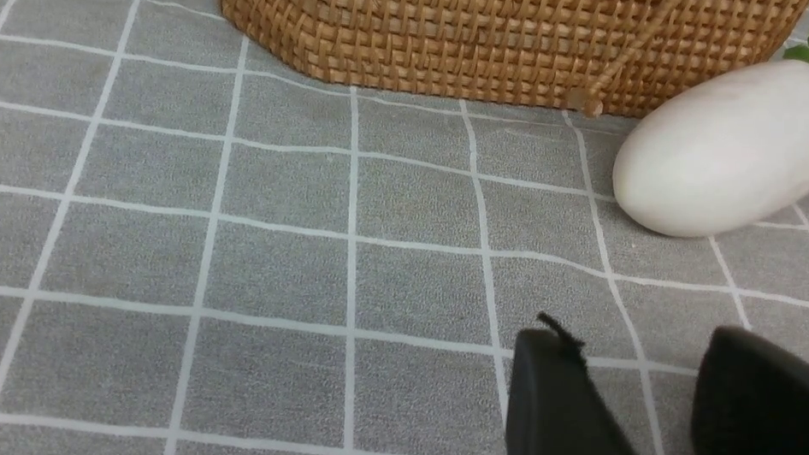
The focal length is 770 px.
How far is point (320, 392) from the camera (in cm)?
22.7
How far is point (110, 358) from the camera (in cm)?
22.1
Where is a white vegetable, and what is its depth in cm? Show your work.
Position in the image: (754, 136)
Edges: (704, 83), (767, 214)
Apparent size = sqrt((767 - 704)**2 + (214 - 83)**2) = 145 px
Actual size ~ 5.5 cm
Depth = focal length * actual size / apparent size = 770 * 5.5 / 145 = 29.2 cm
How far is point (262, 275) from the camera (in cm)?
25.1
